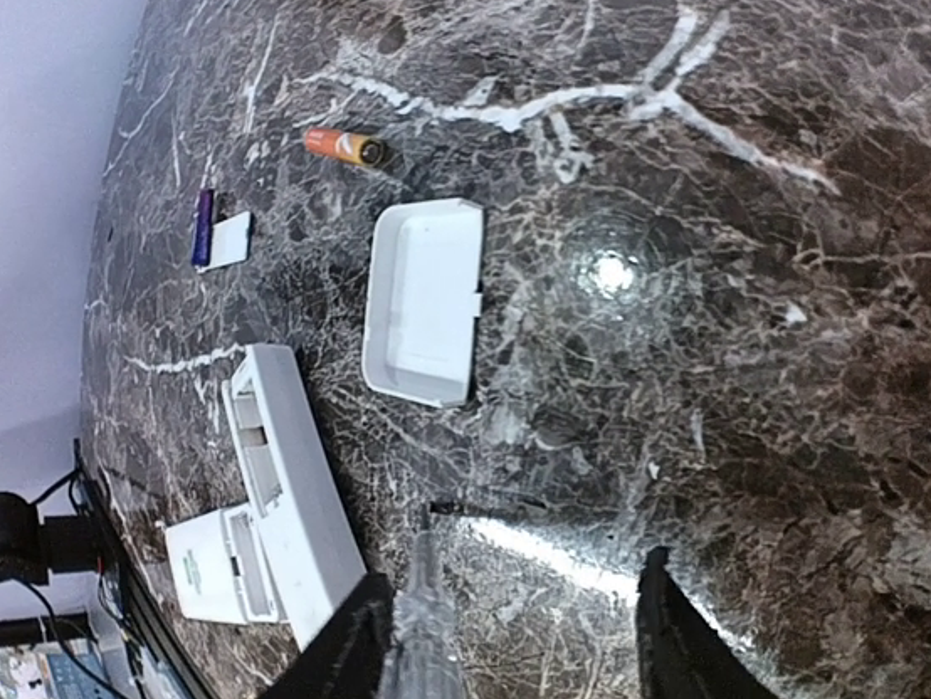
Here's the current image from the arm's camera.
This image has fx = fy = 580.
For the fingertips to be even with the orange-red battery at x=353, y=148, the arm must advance 12.7 cm.
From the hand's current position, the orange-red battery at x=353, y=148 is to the left.
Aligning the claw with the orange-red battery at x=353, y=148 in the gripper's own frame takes 5.4 cm to the left and 5.5 cm up.
